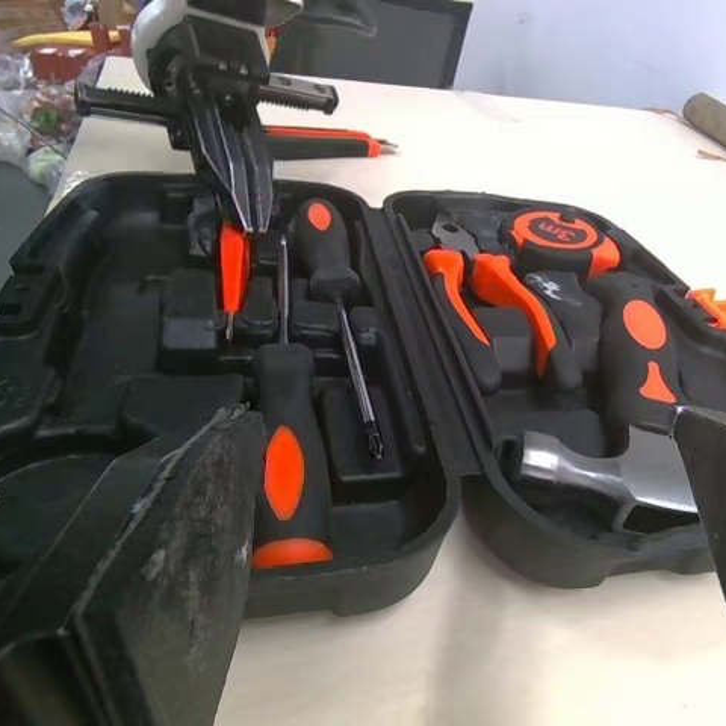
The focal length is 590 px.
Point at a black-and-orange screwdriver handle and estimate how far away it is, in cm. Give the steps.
Pixel: (639, 356)
Edge pixels: (599, 358), (675, 347)
Size in the image = √((675 - 599)² + (358 - 347)²) = 77 px
Real size ≈ 3.1 cm
Depth = focal length × real size / size in the image = 590 × 3.1 / 77 = 23.8 cm
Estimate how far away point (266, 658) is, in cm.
14.2
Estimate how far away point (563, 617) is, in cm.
16.2
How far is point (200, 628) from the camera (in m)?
0.069
